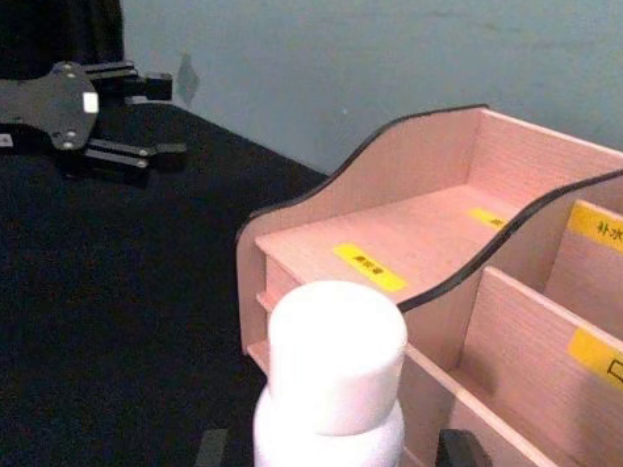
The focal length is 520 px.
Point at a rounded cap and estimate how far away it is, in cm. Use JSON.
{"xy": [337, 334], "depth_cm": 12.5}
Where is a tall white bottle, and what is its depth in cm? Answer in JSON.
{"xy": [329, 416], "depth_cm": 12.7}
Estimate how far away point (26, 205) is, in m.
0.507
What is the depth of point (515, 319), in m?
0.225
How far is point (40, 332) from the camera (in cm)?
34.7
